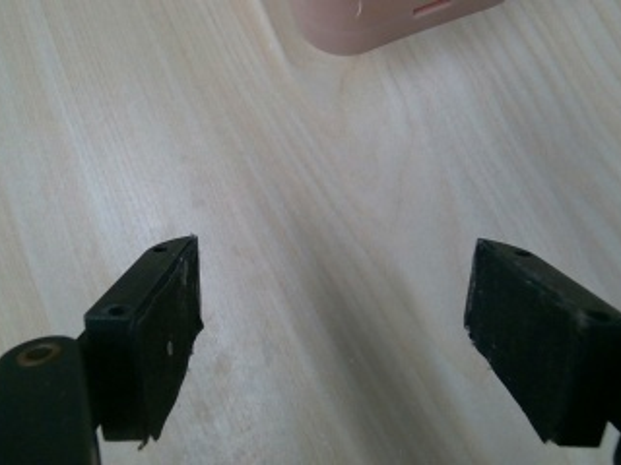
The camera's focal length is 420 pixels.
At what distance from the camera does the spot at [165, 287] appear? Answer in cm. 7.5
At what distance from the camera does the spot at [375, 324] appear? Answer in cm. 14.2
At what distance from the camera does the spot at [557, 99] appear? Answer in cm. 14.6
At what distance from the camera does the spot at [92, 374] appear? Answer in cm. 6.5
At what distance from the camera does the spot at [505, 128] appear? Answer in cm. 14.6
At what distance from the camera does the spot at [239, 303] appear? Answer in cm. 14.7
